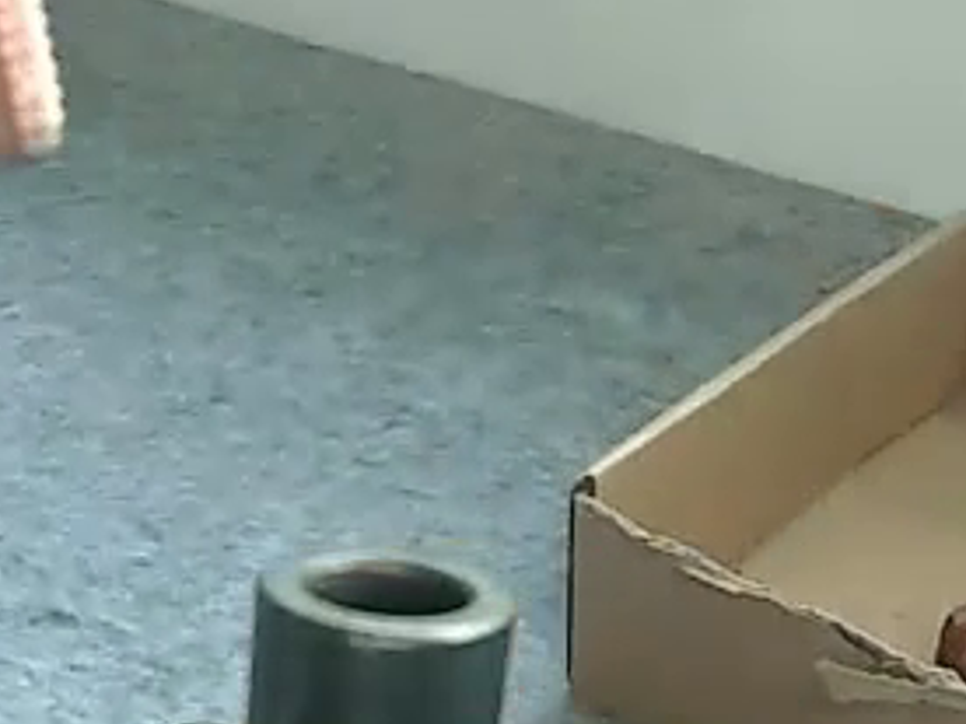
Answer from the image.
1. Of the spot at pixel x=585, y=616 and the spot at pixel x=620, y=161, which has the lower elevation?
spot at pixel x=620, y=161
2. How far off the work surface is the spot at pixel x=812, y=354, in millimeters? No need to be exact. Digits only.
47
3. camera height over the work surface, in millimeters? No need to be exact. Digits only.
211
